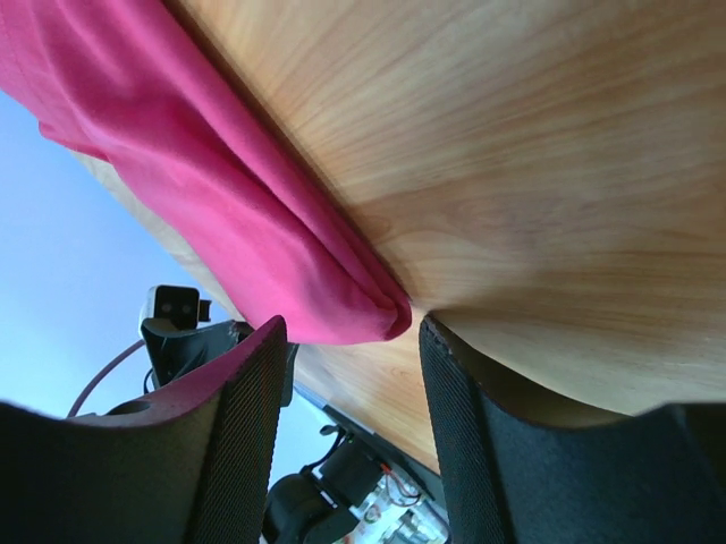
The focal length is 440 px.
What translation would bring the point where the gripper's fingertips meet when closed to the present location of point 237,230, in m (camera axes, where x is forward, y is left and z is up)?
(0.014, 0.043, 0.035)

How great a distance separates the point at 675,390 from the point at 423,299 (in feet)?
0.228

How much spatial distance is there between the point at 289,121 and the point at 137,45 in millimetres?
50

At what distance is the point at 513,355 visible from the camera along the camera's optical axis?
0.124 metres

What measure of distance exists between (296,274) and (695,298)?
108mm

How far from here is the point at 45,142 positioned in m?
0.605

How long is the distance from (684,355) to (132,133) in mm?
156

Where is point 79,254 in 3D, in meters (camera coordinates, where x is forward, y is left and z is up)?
(0.633, 0.405, 0.023)

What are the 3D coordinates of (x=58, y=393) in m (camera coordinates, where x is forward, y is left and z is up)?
(0.633, 0.437, -0.181)

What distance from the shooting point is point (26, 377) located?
2.015 ft

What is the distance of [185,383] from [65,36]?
4.73 inches

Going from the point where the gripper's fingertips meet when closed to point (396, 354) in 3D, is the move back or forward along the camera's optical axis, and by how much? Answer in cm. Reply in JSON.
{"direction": "forward", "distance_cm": 5.5}

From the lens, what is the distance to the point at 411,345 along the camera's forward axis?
0.180m

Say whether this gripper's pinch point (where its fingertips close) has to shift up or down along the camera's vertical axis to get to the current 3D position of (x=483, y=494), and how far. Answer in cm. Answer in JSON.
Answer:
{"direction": "down", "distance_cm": 2.0}

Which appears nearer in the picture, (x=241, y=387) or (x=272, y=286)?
(x=241, y=387)

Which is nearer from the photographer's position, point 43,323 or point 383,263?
point 383,263

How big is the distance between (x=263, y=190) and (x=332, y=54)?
56 millimetres

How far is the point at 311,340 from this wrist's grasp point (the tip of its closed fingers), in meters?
0.038

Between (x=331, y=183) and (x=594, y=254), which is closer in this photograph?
(x=594, y=254)

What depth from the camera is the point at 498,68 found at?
6.4 centimetres

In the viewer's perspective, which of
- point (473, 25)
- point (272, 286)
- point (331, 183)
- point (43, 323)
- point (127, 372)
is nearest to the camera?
point (473, 25)

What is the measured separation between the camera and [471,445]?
86mm

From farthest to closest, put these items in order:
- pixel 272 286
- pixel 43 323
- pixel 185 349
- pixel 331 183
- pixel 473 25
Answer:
pixel 43 323
pixel 185 349
pixel 272 286
pixel 331 183
pixel 473 25

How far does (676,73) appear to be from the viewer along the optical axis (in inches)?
1.92

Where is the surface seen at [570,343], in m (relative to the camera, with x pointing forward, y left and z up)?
(0.100, -0.049, -0.017)

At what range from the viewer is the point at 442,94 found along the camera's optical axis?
0.074 m

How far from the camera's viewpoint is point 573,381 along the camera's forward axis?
0.363ft
